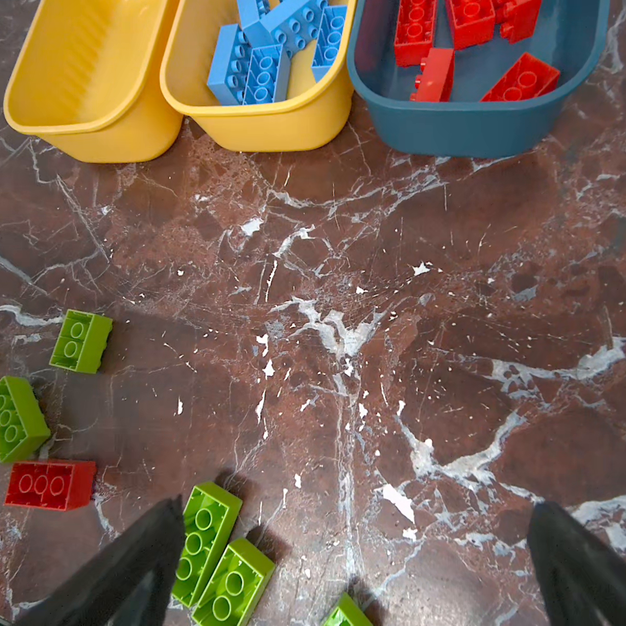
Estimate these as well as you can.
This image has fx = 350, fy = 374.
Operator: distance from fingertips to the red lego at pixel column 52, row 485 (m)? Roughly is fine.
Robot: ~0.31 m
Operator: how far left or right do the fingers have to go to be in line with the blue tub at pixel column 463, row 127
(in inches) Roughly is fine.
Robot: 3 in to the right
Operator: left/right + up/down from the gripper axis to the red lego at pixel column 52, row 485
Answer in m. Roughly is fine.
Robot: 0.24 m to the left, 0.15 m down
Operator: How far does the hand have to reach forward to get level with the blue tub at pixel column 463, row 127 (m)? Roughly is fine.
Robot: ~0.21 m
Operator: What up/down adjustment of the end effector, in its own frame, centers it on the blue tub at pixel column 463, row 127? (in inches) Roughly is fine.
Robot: 3 in up
